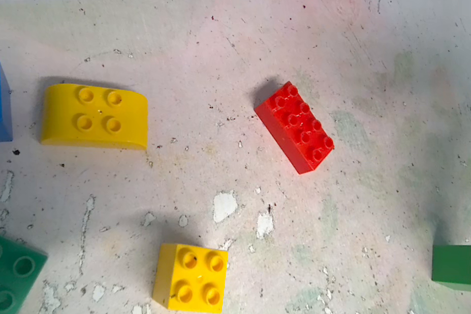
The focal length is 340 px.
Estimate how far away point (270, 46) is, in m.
0.30
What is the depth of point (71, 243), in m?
0.20
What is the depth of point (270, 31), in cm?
30.5
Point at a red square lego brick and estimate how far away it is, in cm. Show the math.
Position in the image: (286, 116)
Edge pixels: (272, 95), (320, 163)
Apparent size = √((320 - 272)² + (163 - 95)²) = 83 px
Real size ≈ 6.2 cm
Depth = focal length · real size / apparent size = 340 · 6.2 / 83 = 25.4 cm
